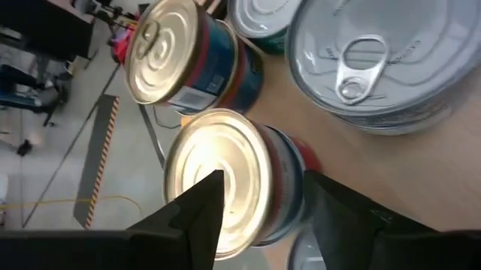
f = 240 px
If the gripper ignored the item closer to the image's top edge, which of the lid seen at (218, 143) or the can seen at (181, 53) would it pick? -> the lid
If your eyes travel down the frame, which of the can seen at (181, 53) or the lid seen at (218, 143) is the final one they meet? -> the lid
